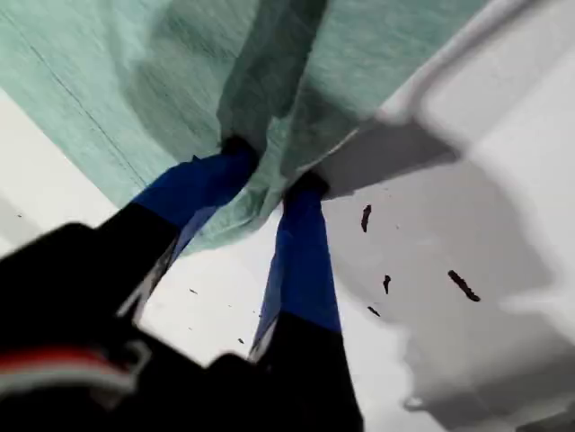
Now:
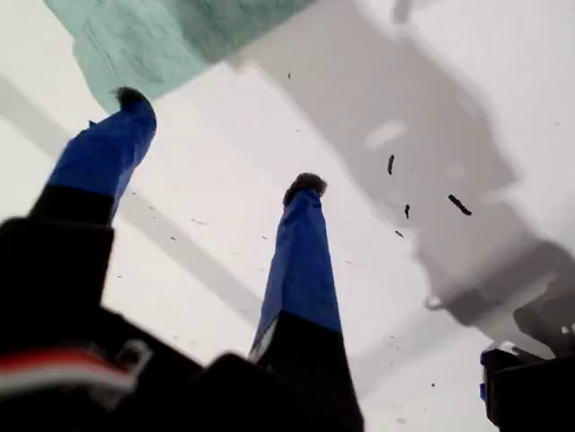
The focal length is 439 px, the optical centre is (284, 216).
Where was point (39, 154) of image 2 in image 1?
out of view
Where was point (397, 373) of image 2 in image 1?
out of view
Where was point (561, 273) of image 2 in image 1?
out of view
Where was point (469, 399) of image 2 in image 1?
out of view
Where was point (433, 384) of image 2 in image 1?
out of view
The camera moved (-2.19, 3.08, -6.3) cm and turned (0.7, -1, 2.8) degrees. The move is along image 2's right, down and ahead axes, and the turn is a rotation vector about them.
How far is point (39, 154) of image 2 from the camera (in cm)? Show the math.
Same point in image 1: out of view, so can't triangulate
Depth by eye ~ 27.7 cm
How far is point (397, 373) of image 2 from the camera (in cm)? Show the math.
Same point in image 1: out of view, so can't triangulate
Depth by eye ~ 32.1 cm
